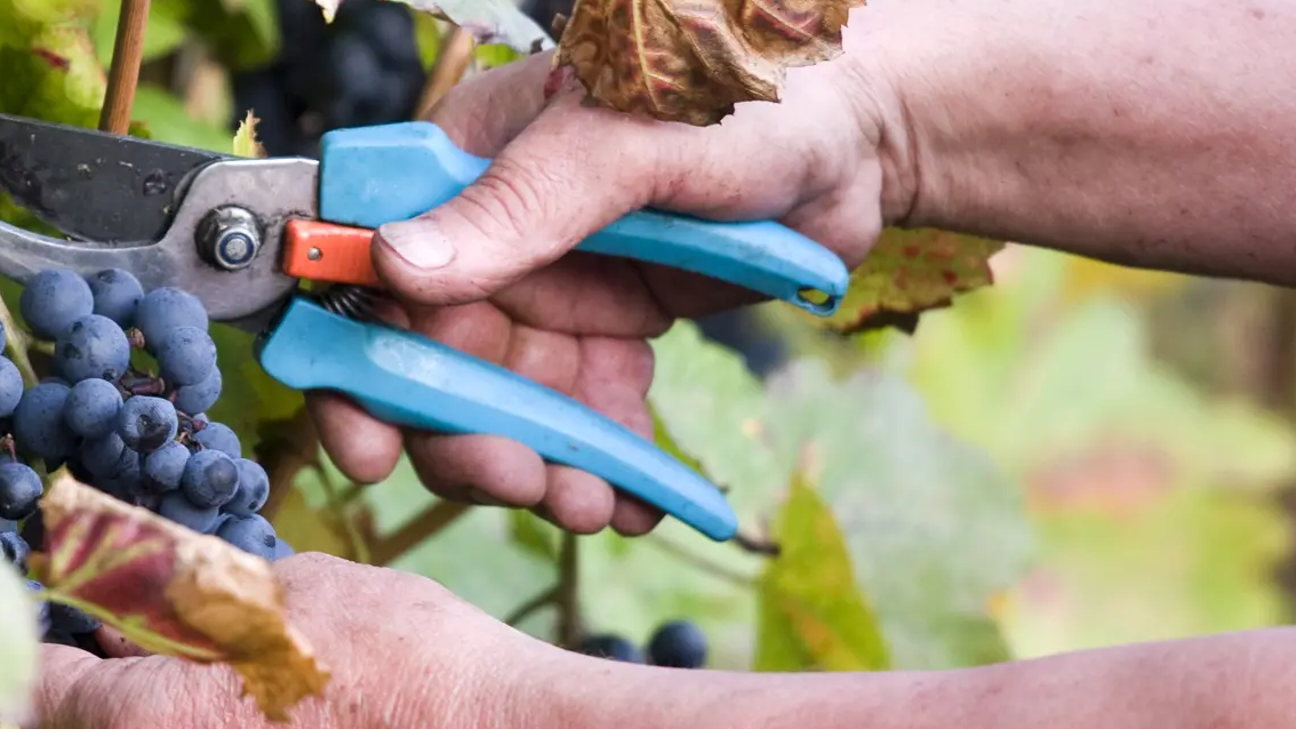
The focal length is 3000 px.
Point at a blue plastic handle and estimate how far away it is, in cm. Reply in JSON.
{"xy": [640, 235], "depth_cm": 69.1}
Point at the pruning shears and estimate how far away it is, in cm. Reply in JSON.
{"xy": [334, 247], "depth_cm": 66.3}
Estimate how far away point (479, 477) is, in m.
0.699
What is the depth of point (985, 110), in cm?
75.4
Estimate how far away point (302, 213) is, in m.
0.668
